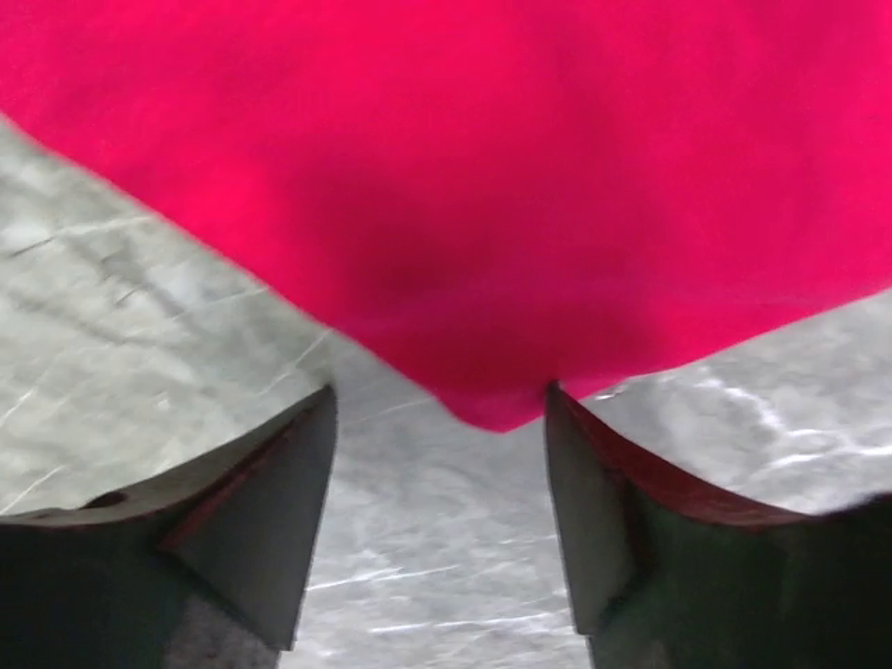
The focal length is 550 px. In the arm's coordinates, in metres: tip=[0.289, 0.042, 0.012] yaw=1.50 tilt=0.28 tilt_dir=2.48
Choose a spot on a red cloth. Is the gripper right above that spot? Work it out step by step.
Red cloth: at (521, 194)
Going straight down, the gripper lands at: (435, 388)
Offset right in the image: about 0.021 m
Offset up in the image: about 0.057 m
Image right, in the arm's axes = (cos(yaw), sin(yaw)) = (cos(1.50), sin(1.50)) = (0.071, 0.997)
Image up, in the arm's axes = (-sin(yaw), cos(yaw)) = (-0.997, 0.071)
Move = offset right * image right + offset up * image up = 0.021 * (0.071, 0.997) + 0.057 * (-0.997, 0.071) = (-0.055, 0.025) m
New position = tip + move = (0.289, 0.042) + (-0.055, 0.025) = (0.234, 0.067) m
Length of the move = sqrt((-0.055)^2 + 0.025^2) = 0.060 m
Lined up (within 0.02 m)? 0.060 >= 0.02, so no
